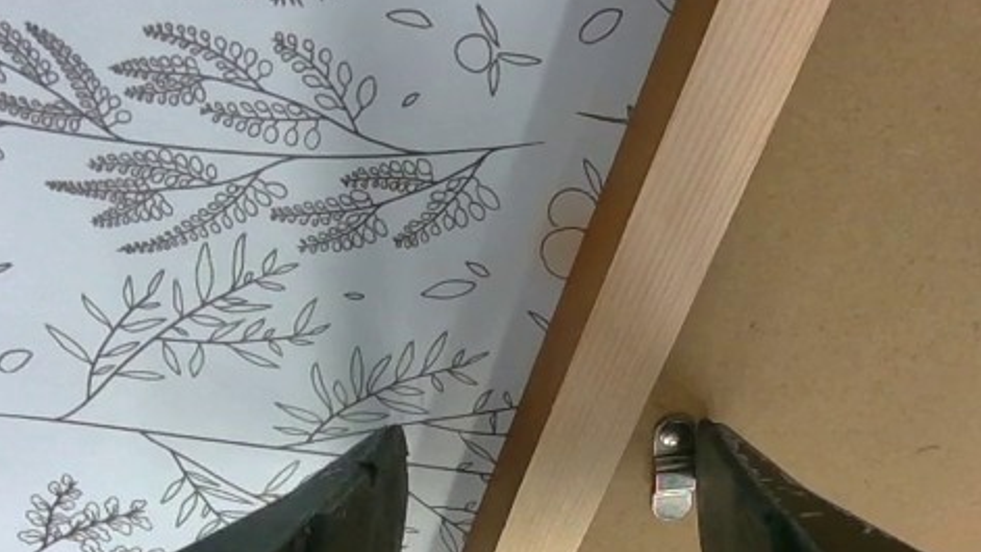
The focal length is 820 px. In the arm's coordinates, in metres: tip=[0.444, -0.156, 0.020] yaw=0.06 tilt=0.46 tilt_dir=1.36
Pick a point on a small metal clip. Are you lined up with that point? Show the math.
Small metal clip: pixel (675, 434)
Where the gripper would land: (549, 451)
Error right in the image ~ 0.022 m
Error up in the image ~ 0.003 m
Image right, in the arm's axes = (cos(yaw), sin(yaw)) = (cos(0.06), sin(0.06)) = (0.998, 0.060)
Image up, in the arm's axes = (-sin(yaw), cos(yaw)) = (-0.060, 0.998)
Move = error right * image right + error up * image up = 0.022 * (0.998, 0.060) + 0.003 * (-0.060, 0.998) = (0.022, 0.004) m
Goal = tip + move = (0.444, -0.156) + (0.022, 0.004) = (0.466, -0.152) m
Length of the move = sqrt(0.022**2 + 0.004**2) = 0.022 m
Lined up (within 0.02 m)? 0.022 >= 0.02, so no
